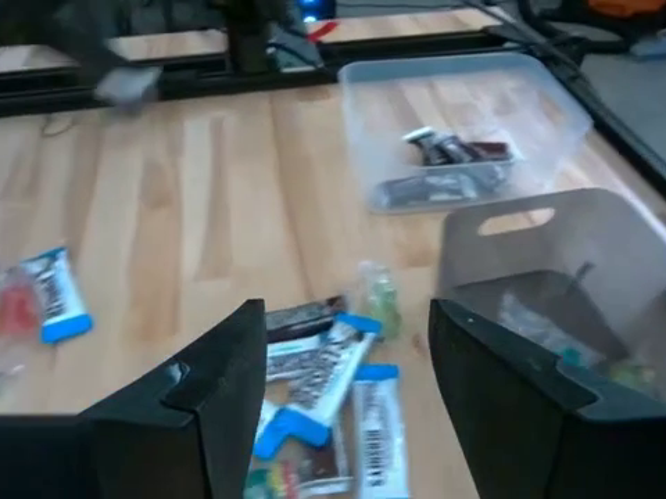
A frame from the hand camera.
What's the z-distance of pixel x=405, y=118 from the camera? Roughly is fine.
20 in.
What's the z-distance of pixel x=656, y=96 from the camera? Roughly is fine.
83 in.
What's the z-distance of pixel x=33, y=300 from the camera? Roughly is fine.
13 in.
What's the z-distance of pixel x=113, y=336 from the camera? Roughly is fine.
13 in.
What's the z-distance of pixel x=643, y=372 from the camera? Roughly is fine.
12 in.
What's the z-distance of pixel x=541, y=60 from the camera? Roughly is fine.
23 in.
